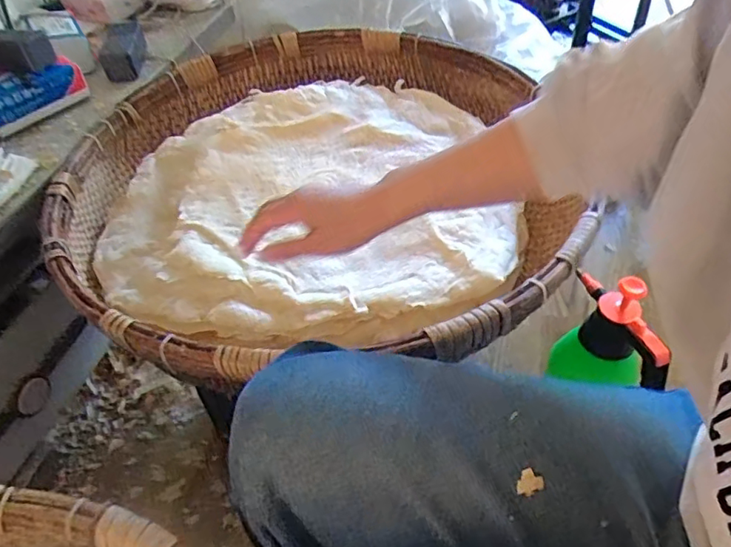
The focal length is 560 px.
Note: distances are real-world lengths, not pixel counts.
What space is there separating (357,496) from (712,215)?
275 millimetres

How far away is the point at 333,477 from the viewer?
369mm

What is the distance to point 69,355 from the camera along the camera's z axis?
85.1 cm

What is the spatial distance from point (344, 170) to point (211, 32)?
556mm

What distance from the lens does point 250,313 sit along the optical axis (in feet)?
2.031

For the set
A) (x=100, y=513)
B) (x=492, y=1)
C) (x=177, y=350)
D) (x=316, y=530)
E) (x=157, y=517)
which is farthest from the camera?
(x=492, y=1)

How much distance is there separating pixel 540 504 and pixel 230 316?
37.8cm

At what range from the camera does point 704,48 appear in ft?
0.994

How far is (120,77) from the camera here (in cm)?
94.4

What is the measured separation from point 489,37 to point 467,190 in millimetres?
1229

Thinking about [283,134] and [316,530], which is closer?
[316,530]

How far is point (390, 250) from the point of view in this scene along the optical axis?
691mm

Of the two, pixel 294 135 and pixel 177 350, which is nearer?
pixel 177 350

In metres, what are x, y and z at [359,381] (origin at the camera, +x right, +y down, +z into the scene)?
(-0.004, 0.077, 0.397)

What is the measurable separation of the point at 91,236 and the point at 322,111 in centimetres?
39.1

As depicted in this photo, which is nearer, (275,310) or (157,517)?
(275,310)

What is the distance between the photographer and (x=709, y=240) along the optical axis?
32.0 cm

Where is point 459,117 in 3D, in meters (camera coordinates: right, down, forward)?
(0.147, -0.246, 0.878)

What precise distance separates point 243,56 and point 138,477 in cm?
70.3

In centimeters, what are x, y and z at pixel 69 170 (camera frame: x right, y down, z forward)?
(-40.6, -14.2, 76.8)

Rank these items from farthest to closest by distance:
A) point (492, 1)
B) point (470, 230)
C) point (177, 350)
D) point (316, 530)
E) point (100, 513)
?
1. point (492, 1)
2. point (470, 230)
3. point (177, 350)
4. point (100, 513)
5. point (316, 530)

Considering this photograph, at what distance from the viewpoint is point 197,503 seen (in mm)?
851

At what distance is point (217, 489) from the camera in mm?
868
